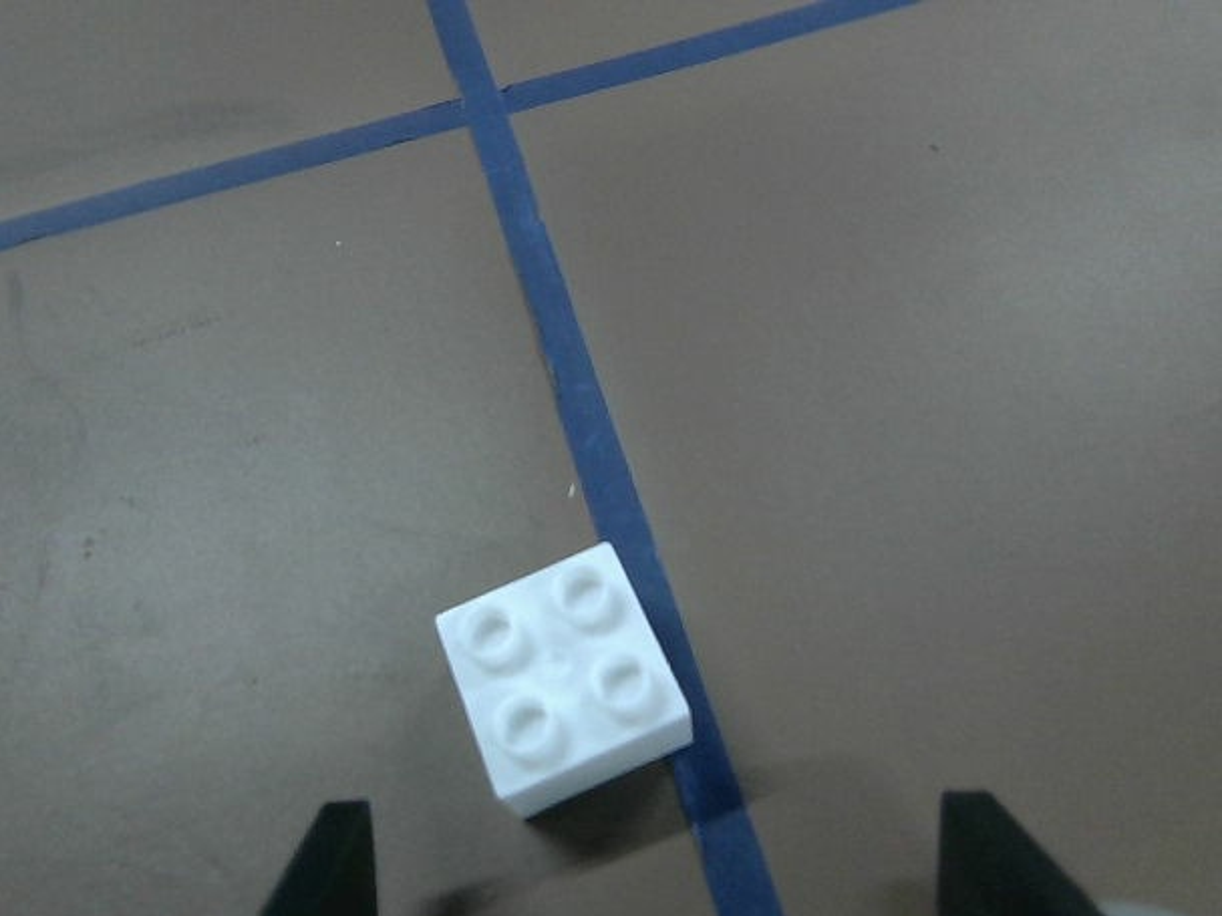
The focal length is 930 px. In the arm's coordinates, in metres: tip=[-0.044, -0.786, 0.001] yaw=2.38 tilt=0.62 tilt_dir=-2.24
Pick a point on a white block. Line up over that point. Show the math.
White block: at (570, 695)
Where the gripper would land: (652, 826)
Error right in the image ≈ -0.012 m
Error up in the image ≈ 0.014 m
Image right, in the arm's axes = (cos(yaw), sin(yaw)) = (cos(2.38), sin(2.38)) = (-0.724, 0.690)
Image up, in the arm's axes = (-sin(yaw), cos(yaw)) = (-0.690, -0.724)
Move = error right × image right + error up × image up = -0.012 × (-0.724, 0.690) + 0.014 × (-0.690, -0.724) = (-0.001, -0.018) m
Goal = tip + move = (-0.044, -0.786) + (-0.001, -0.018) = (-0.045, -0.804) m
Distance to move = √((-0.001)² + (-0.018)²) = 0.018 m
Lined up before the move (within 0.02 m)? 0.018 < 0.02, so yes
